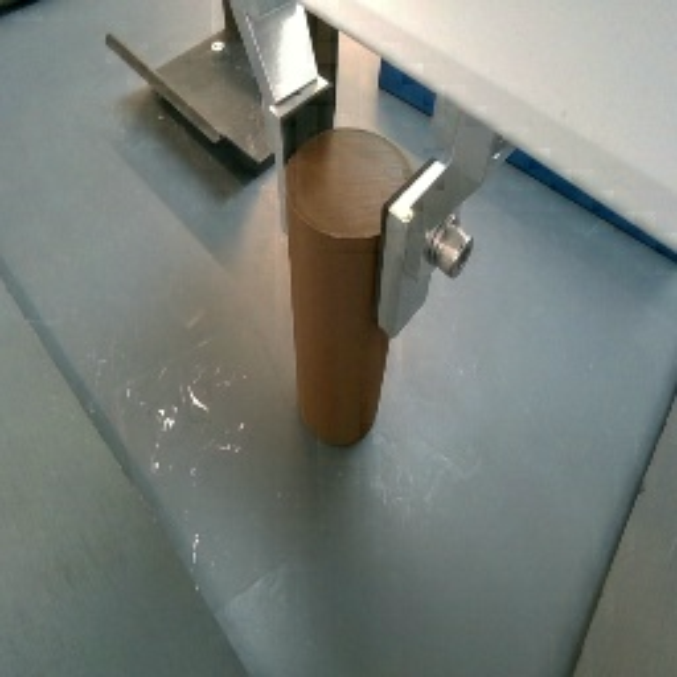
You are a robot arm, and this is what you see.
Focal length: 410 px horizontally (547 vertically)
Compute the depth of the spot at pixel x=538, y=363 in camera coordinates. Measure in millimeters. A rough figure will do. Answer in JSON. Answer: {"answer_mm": 221}
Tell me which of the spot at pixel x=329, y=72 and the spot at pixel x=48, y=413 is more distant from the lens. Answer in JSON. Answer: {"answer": "spot at pixel x=329, y=72"}
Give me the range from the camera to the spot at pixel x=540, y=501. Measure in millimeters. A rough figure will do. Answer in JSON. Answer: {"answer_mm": 189}
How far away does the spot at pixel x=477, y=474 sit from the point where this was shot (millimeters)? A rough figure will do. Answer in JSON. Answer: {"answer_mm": 194}
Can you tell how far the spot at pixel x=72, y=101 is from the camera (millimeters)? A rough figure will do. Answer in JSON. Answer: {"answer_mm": 307}
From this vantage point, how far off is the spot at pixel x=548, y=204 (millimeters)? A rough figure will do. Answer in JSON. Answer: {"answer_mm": 276}
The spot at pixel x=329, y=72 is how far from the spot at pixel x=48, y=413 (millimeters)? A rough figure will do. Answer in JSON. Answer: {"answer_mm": 232}
